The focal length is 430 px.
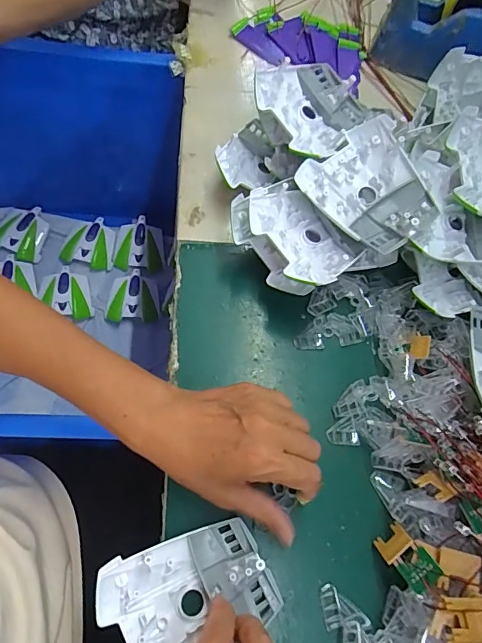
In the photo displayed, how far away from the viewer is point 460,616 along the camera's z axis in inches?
10.70

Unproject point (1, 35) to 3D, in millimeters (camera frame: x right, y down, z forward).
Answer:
(-253, -303, 458)

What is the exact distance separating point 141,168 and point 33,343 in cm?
53.2

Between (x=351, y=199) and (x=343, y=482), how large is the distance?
0.24 metres

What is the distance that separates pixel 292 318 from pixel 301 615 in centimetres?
23.2

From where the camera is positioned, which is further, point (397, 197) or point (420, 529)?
point (397, 197)

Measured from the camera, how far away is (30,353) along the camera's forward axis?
0.30 m

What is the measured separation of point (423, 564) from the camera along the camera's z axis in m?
0.30

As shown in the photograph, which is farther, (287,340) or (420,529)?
(287,340)

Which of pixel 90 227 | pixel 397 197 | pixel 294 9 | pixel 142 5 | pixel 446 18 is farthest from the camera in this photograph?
pixel 90 227

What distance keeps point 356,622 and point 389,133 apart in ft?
1.27

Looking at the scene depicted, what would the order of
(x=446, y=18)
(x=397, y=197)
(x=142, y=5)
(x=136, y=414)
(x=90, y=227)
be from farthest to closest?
(x=90, y=227) → (x=142, y=5) → (x=446, y=18) → (x=397, y=197) → (x=136, y=414)

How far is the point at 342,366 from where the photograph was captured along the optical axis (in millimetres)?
388

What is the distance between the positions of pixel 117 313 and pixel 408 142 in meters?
0.54

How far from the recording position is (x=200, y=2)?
1.823ft

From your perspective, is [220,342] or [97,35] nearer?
[220,342]

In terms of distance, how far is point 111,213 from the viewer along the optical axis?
85.2 cm

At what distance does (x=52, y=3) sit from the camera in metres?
0.45

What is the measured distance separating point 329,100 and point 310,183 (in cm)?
11.3

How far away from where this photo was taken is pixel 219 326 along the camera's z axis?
0.39m

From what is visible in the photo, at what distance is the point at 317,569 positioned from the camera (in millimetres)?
322

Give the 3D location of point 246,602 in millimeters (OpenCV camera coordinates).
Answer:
(4, 196, 302)

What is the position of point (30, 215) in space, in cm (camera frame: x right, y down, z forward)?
(-39.0, -19.6, 80.0)
